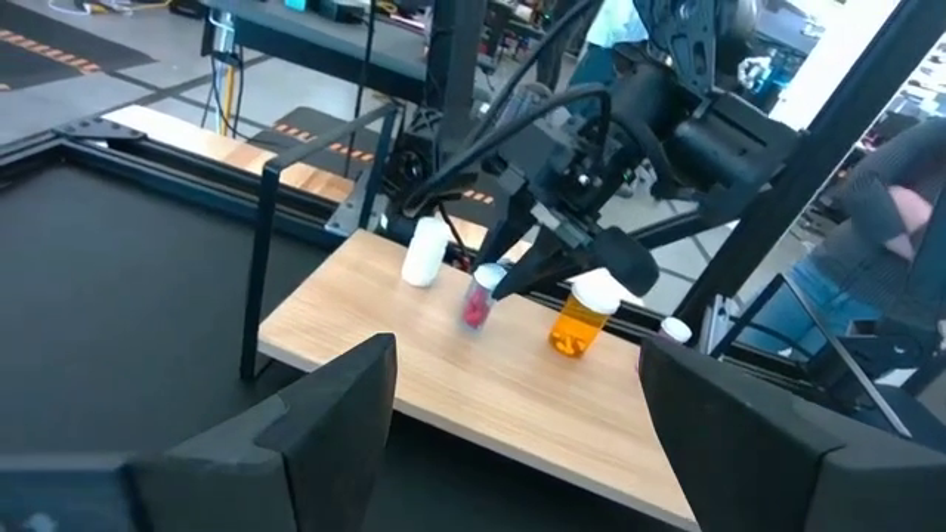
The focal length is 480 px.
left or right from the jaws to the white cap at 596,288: right
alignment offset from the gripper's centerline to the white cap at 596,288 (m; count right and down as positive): 0.10, 0.11
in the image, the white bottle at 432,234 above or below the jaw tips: above
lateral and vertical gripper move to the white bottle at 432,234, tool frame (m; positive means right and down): -0.05, 0.06
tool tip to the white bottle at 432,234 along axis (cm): 33
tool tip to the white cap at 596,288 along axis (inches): 12
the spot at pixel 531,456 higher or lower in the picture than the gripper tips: lower
